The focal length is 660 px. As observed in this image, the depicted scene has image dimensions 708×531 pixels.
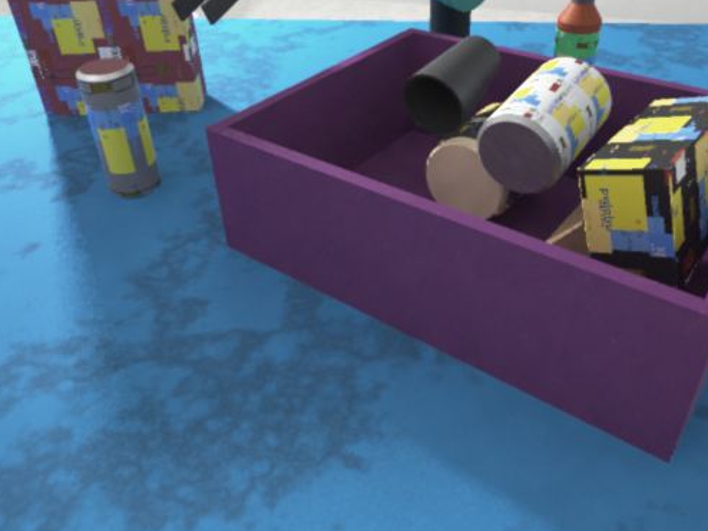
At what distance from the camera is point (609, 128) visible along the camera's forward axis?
62.9 cm

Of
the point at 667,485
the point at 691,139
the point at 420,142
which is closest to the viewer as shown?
the point at 667,485

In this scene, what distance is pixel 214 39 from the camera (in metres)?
1.078

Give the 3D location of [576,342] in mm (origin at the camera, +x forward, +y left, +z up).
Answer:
(412, -139, -48)

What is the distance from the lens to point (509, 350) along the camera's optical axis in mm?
454

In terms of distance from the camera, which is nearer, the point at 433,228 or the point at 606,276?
the point at 606,276

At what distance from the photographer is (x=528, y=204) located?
648mm

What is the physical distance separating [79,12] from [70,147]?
0.522ft

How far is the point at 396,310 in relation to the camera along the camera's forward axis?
1.672ft

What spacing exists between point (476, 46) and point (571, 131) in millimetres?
137

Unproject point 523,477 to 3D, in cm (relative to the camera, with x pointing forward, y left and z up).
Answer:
(41.3, -10.5, -13.0)

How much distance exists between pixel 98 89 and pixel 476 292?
40.4 centimetres

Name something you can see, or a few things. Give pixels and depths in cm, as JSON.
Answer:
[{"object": "cup", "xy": [460, 76], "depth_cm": 56.7}, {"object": "can", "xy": [543, 125], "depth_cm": 49.9}, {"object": "bottle", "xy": [579, 27], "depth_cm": 83.0}]

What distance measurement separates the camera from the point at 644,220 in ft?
1.440

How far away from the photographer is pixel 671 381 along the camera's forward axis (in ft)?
1.253

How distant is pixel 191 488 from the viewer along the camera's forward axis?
419 millimetres

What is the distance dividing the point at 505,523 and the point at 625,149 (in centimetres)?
26.5
